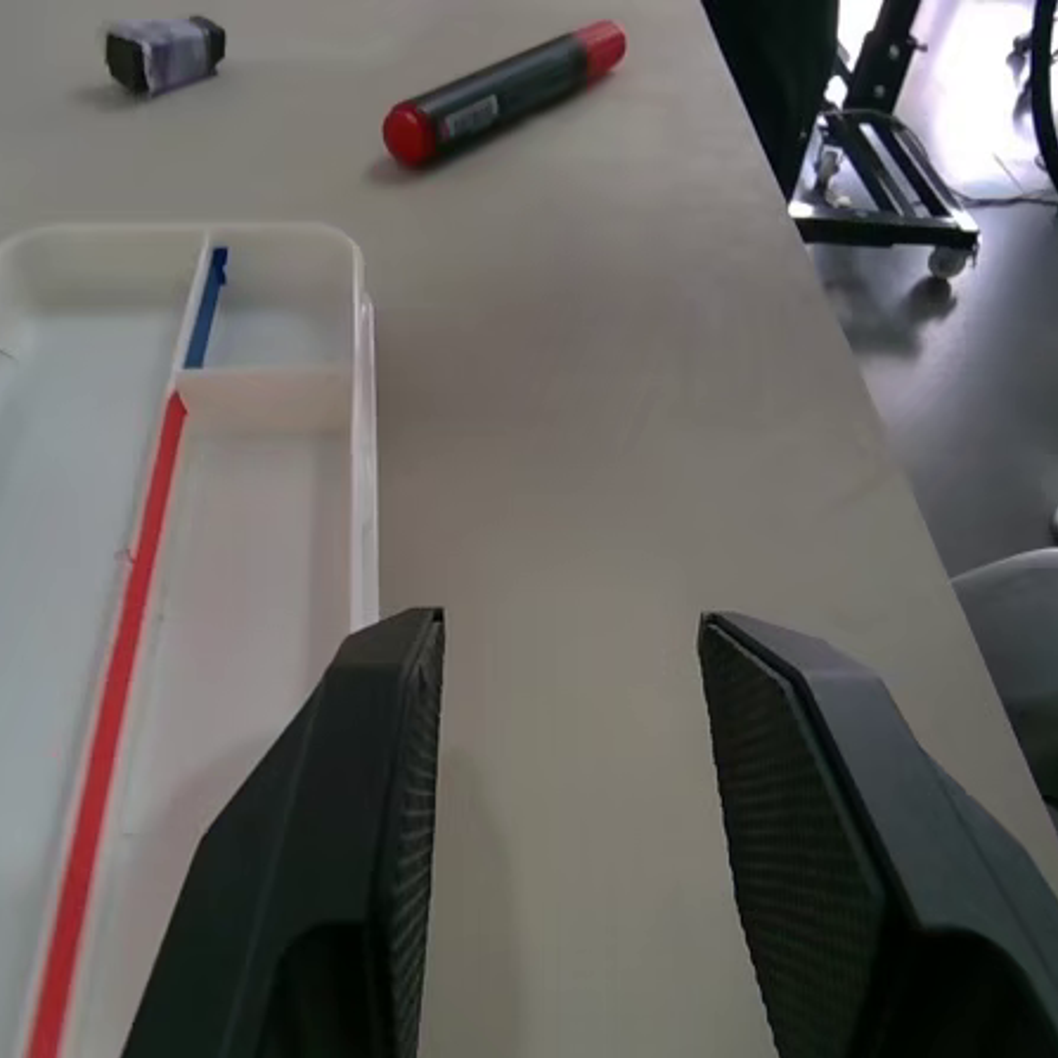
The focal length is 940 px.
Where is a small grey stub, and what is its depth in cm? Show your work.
Pixel: (162, 50)
Edge pixels: (105, 59), (223, 54)
Size in the image = √((223 - 105)² + (59 - 54)²) = 118 px
Physical size ≈ 4.4 cm
Distance from the camera = focal length · physical size / size in the image = 940 · 4.4 / 118 = 35.1 cm
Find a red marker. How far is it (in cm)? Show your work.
Pixel: (505, 91)
Edge pixels: (494, 64), (518, 121)
Size in the image = √((518 - 494)² + (121 - 64)²) = 62 px
Physical size ≈ 2.0 cm
Distance from the camera = focal length · physical size / size in the image = 940 · 2.0 / 62 = 30.3 cm
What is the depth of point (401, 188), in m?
0.31
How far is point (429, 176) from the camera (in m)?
0.32
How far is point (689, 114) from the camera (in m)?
0.37
